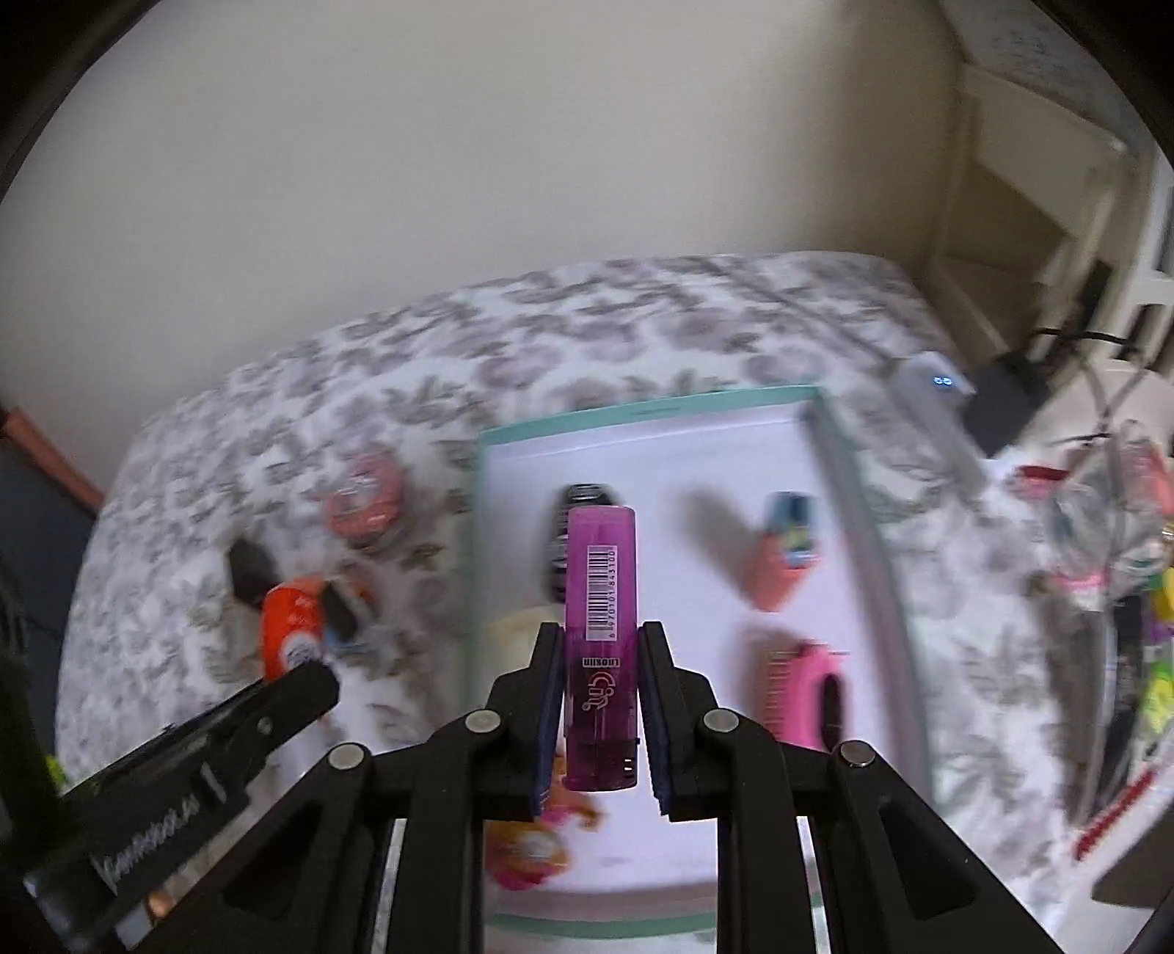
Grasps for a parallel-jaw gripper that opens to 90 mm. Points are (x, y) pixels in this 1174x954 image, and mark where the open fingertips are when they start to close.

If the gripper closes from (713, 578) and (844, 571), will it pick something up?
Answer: Yes

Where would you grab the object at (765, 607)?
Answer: [[736, 556], [821, 559]]

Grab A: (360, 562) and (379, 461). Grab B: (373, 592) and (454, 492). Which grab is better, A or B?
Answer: A

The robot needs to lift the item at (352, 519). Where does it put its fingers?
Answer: [[339, 554], [415, 464]]

